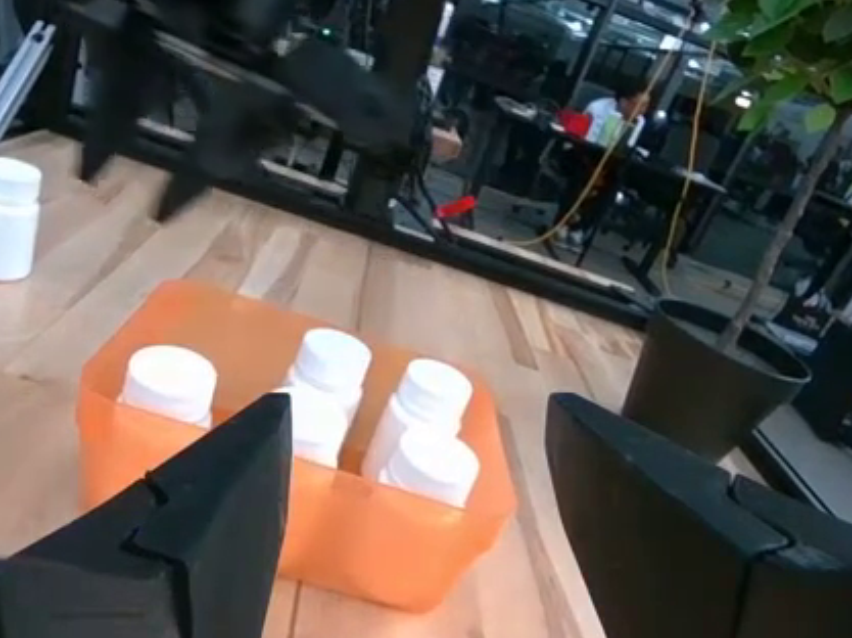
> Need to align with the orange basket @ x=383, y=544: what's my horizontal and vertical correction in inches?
0.3 inches left / 5.1 inches down.
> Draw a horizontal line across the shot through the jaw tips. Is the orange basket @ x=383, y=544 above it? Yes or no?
No.
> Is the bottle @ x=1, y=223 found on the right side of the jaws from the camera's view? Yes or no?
No.
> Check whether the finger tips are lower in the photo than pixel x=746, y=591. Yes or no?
No.
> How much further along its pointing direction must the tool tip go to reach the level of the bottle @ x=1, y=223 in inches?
11.8 inches.
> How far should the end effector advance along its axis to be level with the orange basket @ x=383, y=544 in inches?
5.1 inches.
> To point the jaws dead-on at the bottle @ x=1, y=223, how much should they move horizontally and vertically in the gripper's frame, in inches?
9.3 inches left / 1.2 inches down.
